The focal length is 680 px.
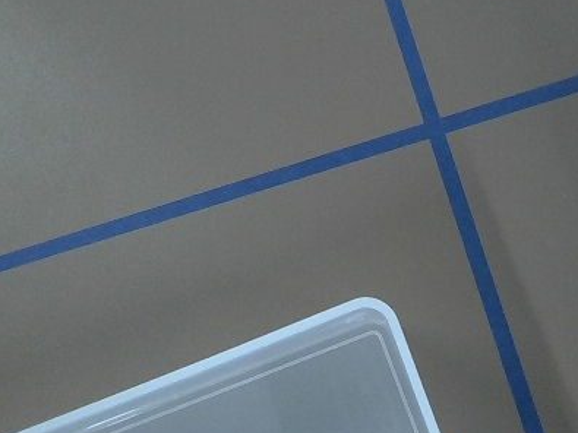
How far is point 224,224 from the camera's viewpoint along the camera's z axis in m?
0.409

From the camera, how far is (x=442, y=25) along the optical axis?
402 mm

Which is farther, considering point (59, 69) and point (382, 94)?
point (59, 69)

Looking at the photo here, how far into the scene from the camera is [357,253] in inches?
15.48

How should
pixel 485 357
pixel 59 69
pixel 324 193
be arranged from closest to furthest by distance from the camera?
1. pixel 485 357
2. pixel 324 193
3. pixel 59 69

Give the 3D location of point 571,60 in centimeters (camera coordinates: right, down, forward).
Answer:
(16.6, -9.2, 38.5)

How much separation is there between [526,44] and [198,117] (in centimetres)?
20.2

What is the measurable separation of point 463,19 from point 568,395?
0.738 feet

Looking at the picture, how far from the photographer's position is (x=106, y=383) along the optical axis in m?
0.409

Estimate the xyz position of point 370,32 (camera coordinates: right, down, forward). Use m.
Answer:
(0.050, -0.112, 0.409)

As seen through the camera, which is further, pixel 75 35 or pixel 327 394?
pixel 75 35

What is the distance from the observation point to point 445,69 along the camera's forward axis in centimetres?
39.8

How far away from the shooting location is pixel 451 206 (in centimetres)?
38.7

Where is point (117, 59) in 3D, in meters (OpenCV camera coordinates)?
(-0.107, -0.099, 0.435)

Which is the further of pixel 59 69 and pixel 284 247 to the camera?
pixel 59 69

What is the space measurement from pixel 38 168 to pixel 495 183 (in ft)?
0.909

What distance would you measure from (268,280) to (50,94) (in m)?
0.182

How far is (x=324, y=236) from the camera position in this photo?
1.306 ft

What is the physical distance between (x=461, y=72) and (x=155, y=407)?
0.264 m

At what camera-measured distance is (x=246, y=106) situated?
0.417 meters

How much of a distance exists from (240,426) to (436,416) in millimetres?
110

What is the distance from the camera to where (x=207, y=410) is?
39.5 centimetres

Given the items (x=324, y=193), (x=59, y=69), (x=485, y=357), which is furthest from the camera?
(x=59, y=69)
